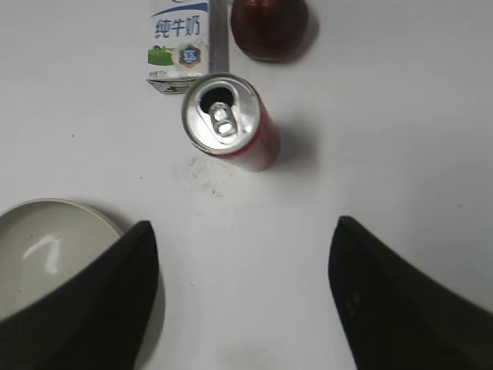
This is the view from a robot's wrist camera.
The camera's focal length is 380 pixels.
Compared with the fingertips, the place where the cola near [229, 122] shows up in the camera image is higher.
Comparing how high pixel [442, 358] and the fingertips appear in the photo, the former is lower.
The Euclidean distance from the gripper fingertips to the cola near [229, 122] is 130 millimetres.
